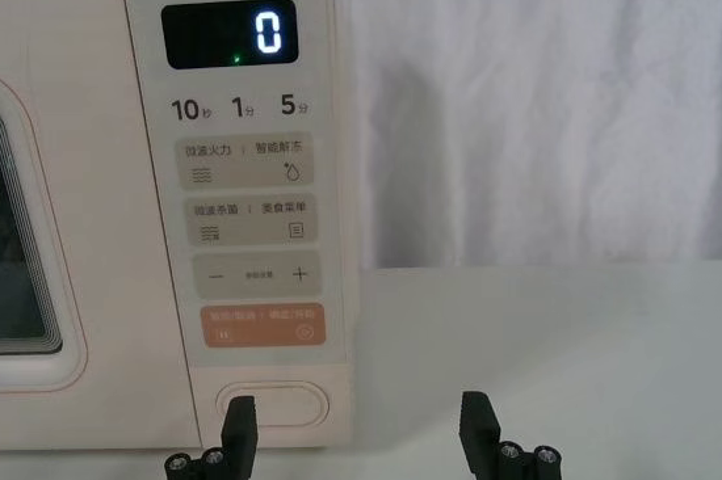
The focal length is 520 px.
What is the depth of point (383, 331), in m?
0.400
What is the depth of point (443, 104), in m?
0.538
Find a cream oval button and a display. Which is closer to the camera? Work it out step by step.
Cream oval button: at (286, 404), depth ≈ 26.2 cm
Display: at (234, 32), depth ≈ 20.0 cm
Comparison: 20.0 < 26.2
Answer: display
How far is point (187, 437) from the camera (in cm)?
27.1
